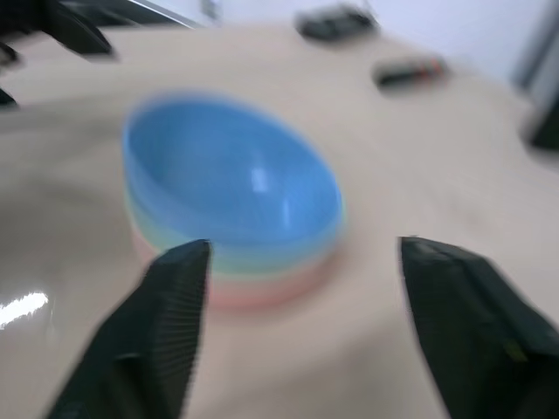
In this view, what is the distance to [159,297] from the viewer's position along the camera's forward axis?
0.224ft

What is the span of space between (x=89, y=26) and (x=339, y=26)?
56.0 cm

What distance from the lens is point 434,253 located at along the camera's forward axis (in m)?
0.08

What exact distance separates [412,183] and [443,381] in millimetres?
302

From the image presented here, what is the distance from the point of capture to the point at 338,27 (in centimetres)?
69.0

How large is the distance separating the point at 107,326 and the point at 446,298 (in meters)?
0.07

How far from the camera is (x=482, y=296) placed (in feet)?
0.22

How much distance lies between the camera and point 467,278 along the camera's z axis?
0.07 metres

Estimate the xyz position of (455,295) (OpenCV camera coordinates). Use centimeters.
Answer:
(3.6, 1.7, 6.9)

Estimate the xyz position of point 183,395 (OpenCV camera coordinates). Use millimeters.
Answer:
(-20, 41, 74)

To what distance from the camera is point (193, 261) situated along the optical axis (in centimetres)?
8.4

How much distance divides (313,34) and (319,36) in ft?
0.05

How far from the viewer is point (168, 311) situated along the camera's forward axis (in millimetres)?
67

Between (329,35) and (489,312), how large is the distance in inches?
27.46

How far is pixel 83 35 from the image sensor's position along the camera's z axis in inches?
10.11

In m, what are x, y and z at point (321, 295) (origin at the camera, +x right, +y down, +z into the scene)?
(0.032, 0.059, 0.234)

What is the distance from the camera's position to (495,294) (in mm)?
65
